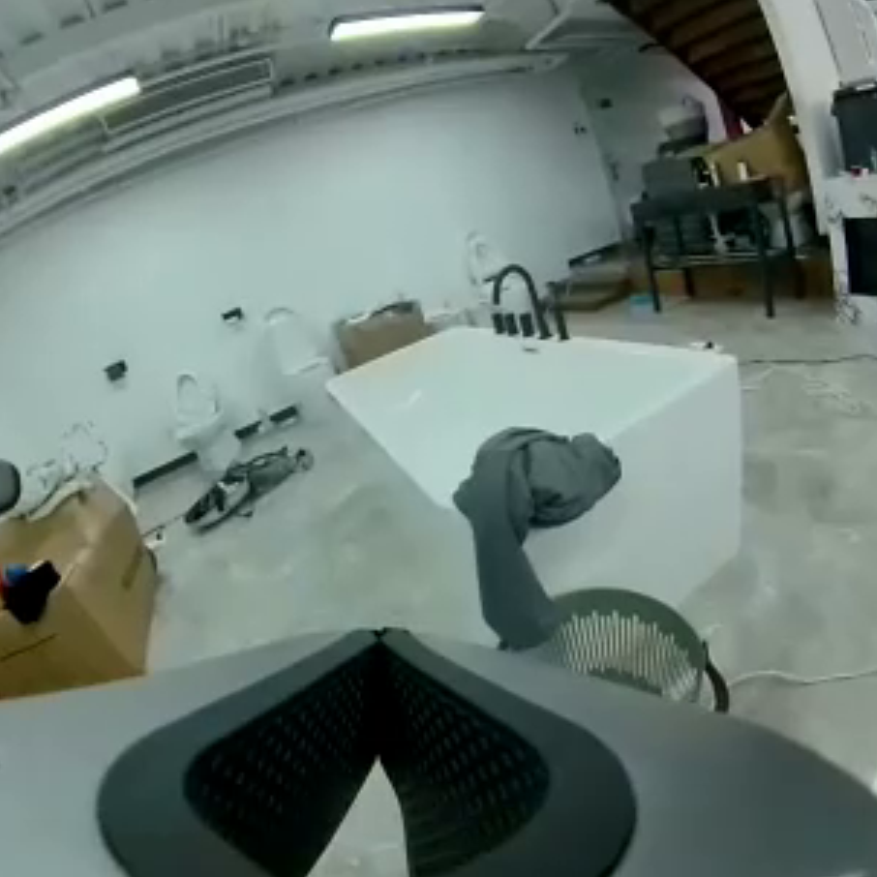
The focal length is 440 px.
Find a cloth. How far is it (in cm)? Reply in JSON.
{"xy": [532, 480], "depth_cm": 63.1}
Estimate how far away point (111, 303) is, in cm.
318.0
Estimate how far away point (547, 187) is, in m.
4.10
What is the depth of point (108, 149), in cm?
253.4
